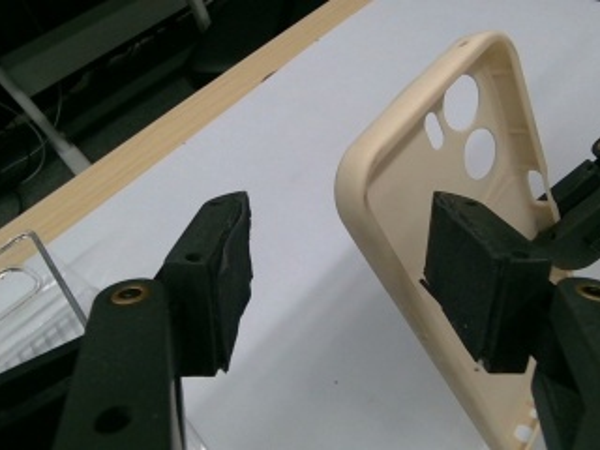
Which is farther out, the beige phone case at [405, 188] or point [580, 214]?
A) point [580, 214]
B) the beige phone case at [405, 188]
A
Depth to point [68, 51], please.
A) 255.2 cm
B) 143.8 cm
B
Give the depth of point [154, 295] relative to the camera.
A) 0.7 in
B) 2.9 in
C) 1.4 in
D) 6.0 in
B
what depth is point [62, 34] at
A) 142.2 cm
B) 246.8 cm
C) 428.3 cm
A
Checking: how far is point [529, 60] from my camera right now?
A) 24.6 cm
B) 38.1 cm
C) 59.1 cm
B
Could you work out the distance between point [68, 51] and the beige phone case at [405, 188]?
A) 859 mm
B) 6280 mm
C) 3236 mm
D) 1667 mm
D
